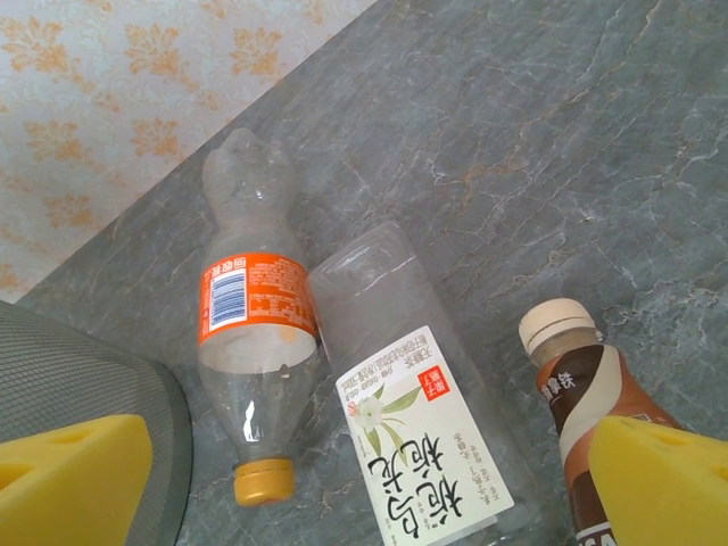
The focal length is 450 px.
Operator: distance camera the orange-label bottle at 256,341
Use cm. No need to be exact.
Robot: 24 cm
Operator: Answer this for the image: the brown bottle at 579,397 closer to the camera than the spot at pixel 284,56? Return a boolean.
Robot: True
Operator: How long would a straight line from the orange-label bottle at 256,341 to the spot at pixel 494,484 be (cm)? No need to be exact.
Robot: 14 cm
Operator: Checking: how far is the brown bottle at 579,397 from the white-label bottle at 410,387 (cm)? No need to be exact.
Robot: 7 cm
